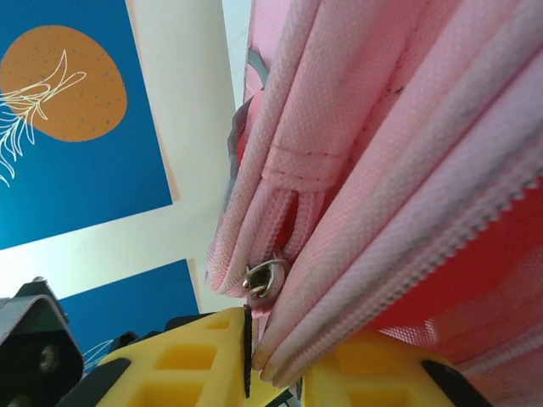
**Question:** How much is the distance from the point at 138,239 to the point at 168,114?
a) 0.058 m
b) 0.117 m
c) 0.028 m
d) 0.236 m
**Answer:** d

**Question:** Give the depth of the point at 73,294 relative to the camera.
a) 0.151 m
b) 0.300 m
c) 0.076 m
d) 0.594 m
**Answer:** d

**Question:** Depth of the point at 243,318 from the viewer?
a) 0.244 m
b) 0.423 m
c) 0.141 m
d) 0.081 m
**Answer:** d

